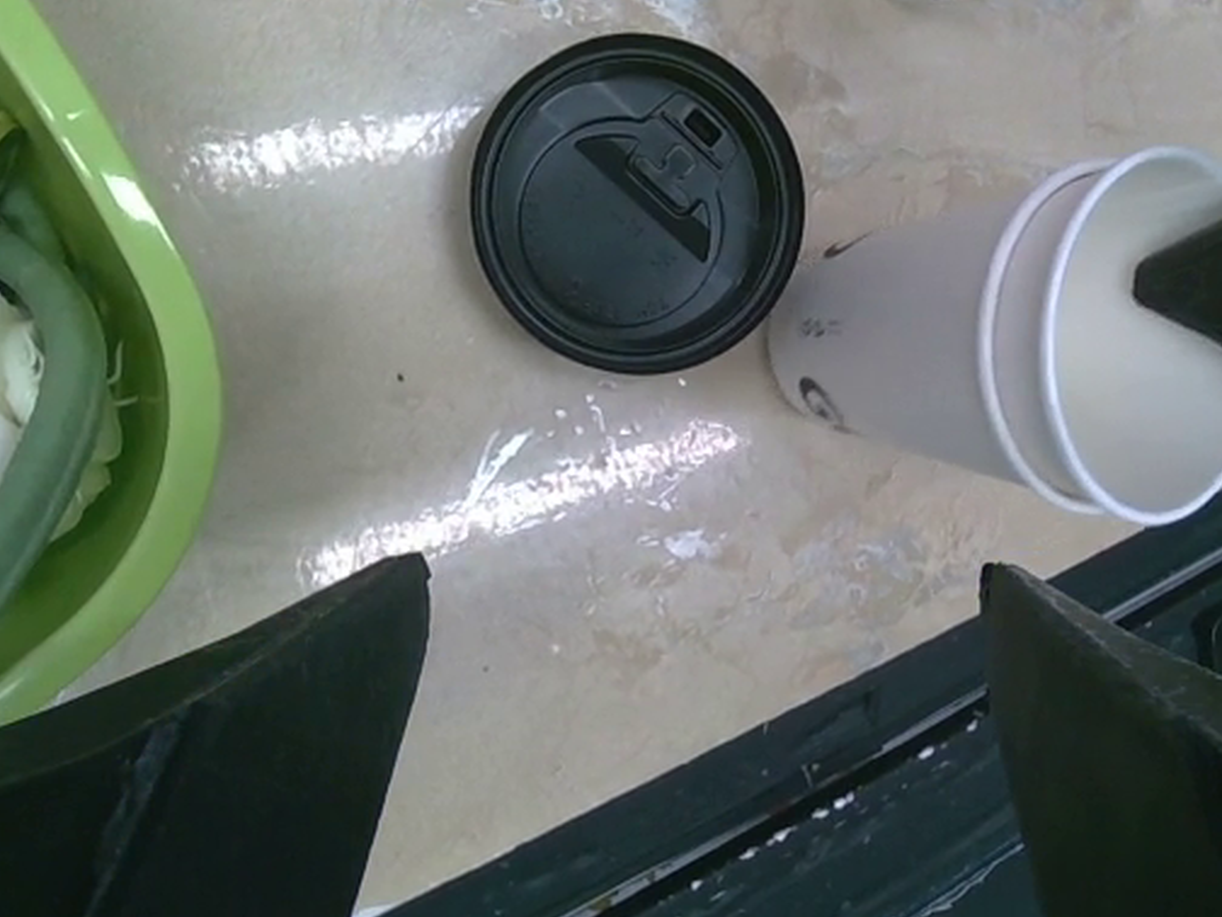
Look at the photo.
The black lid has a width of 96 millimeters.
